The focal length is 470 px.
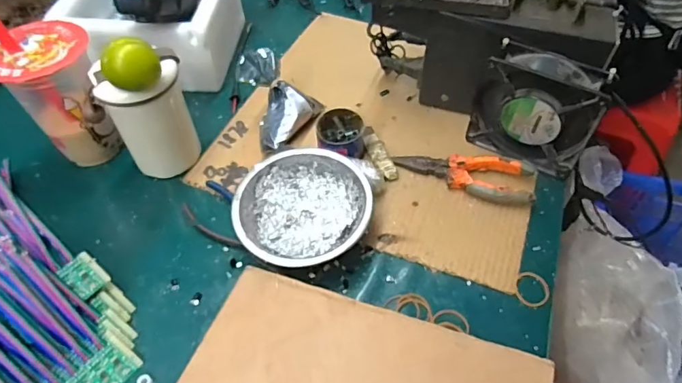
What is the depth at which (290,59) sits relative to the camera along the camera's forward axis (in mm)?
628

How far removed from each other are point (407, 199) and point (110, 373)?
0.987 feet

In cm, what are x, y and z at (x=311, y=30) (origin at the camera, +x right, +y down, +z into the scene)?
(-4.2, -23.5, 66.8)

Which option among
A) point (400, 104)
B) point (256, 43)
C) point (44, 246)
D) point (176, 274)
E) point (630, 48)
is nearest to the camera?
point (44, 246)

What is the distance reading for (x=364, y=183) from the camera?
45.4 cm

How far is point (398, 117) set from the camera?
1.821 ft

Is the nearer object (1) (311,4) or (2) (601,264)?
(2) (601,264)

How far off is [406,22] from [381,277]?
0.865ft

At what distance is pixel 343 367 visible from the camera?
35.7cm

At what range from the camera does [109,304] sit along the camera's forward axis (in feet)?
1.358

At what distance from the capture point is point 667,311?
57.6 centimetres

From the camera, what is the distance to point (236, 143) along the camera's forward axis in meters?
0.543

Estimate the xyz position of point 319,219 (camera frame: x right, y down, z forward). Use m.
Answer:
(-0.020, 0.026, 0.467)

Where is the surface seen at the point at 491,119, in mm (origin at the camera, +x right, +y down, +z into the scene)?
(169, -81, 507)

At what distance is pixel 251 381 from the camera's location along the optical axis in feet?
1.161

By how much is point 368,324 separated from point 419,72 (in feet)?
0.995

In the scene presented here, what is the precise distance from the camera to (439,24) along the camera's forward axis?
0.472 m

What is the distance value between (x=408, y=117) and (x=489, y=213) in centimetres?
15.6

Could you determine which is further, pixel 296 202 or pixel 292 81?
pixel 292 81

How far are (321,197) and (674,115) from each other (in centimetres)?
91.1

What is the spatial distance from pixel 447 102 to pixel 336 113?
0.469 ft

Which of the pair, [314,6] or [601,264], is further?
[314,6]

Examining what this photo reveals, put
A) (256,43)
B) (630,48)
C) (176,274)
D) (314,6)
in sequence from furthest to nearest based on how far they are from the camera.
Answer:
(630,48), (314,6), (256,43), (176,274)
